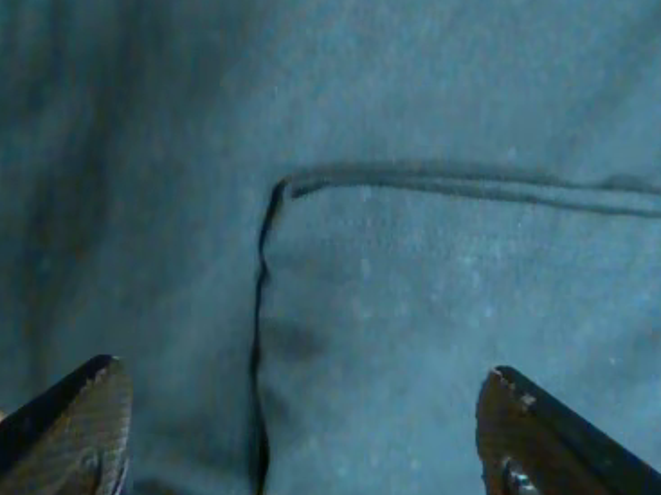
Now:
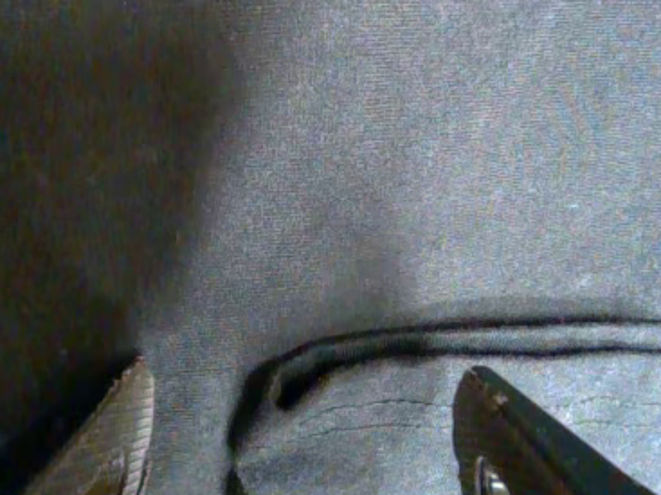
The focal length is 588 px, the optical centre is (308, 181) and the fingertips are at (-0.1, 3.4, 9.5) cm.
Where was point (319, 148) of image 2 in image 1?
[319, 42]
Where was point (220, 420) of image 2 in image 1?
[254, 220]
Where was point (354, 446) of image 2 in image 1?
[344, 256]
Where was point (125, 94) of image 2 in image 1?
[203, 2]
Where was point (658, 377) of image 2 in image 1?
[566, 226]
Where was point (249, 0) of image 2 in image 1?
out of view
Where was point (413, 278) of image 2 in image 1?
[384, 137]
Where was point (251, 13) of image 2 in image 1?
out of view
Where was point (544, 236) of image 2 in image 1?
[479, 118]
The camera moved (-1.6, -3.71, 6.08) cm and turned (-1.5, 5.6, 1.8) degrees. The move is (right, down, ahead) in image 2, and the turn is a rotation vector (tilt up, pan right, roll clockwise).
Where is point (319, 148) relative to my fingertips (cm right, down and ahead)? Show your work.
Match in image 1: (319, 42)
Lens distortion: small
With the camera's turn undone = (319, 42) rotated by (1.5, -5.6, -1.8) degrees = (257, 26)
Shift in y = 26 - 148 = -122 px
Pixels from centre = 26 - 181 = -155 px
Depth = (focal length × move down - pixels from centre × move ahead) / shift = (588 × (-3.71) - (-155) × 6.08) / (-122) = (-2181.48 - (-942.4)) / (-122) = -1239.08 / (-122) = 10.2 cm
Right of the camera = (x - centre x) × depth / focal length = (319 - 308) × 10.2 / 588 = 0.2 cm
Down from the camera = (y - centre y) × depth / focal length = (148 - 181) × 10.2 / 588 = -0.6 cm
Offset = (right, down, depth) - fingertips = (0.2, -0.6, 10.2) - (-0.1, 3.4, 9.5) = (0.3, -4.0, 0.7) cm
Between the fingers? no
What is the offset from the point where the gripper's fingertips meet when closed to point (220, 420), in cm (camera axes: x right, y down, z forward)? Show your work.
Match in image 1: (254, 220)
Lens distortion: small
With the camera's turn undone = (254, 220) rotated by (1.5, -5.6, -1.8) degrees = (196, 208)
Shift in y = 208 - 420 = -212 px
Pixels from centre = 208 - 181 = 27 px
Depth = (focal length × move down - pixels from centre × move ahead) / shift = (588 × (-3.71) - 27 × 6.08) / (-212) = (-2181.48 - 164.16) / (-212) = -2345.64 / (-212) = 11.1 cm
Right of the camera = (x - centre x) × depth / focal length = (220 - 308) × 11.1 / 588 = -1.7 cm
Down from the camera = (y - centre y) × depth / focal length = (420 - 181) × 11.1 / 588 = 4.5 cm
Offset = (right, down, depth) - fingertips = (-1.7, 4.5, 11.1) - (-0.1, 3.4, 9.5) = (-1.6, 1.1, 1.6) cm
Between the fingers? maybe
